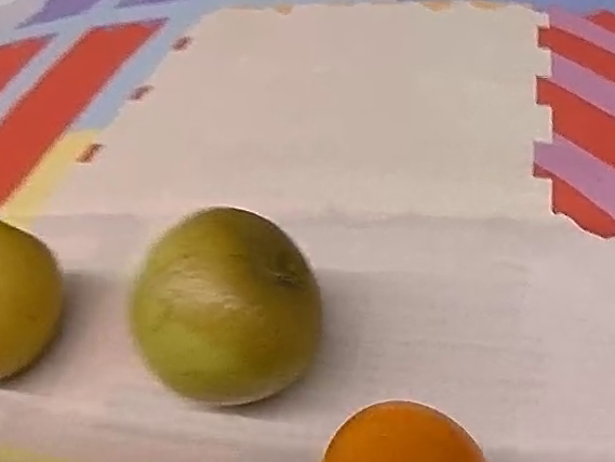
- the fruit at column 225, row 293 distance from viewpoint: 14.2 centimeters.
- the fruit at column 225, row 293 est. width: 4.6 centimeters.
